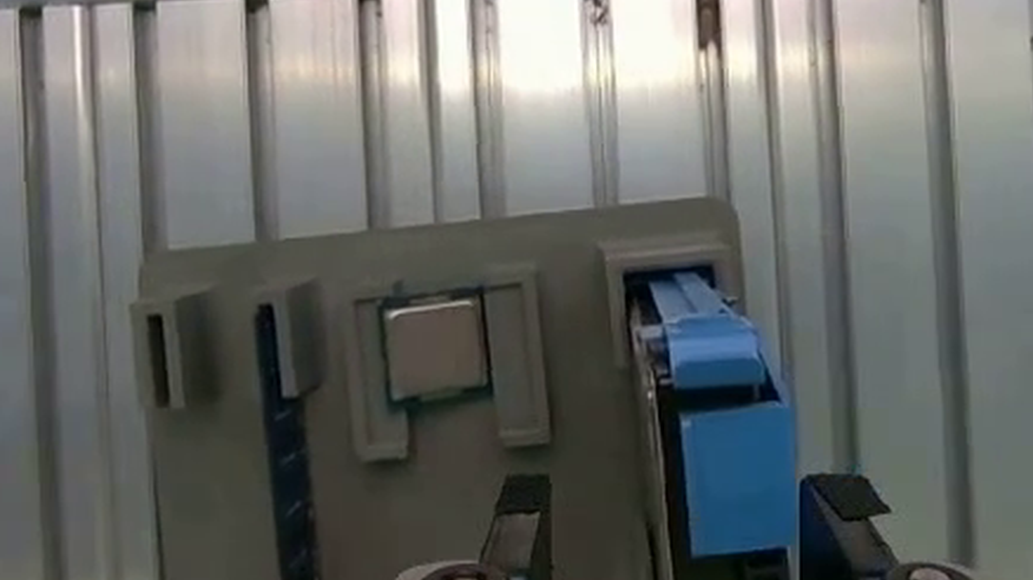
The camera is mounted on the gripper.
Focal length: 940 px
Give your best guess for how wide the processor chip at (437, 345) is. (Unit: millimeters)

Roughly 32 millimeters

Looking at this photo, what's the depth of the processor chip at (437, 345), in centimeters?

Roughly 31.1 centimeters

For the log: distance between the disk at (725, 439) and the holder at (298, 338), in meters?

Roughly 0.180 meters

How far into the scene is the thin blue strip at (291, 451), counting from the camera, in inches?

Roughly 12.0 inches

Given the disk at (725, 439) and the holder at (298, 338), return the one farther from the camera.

The holder

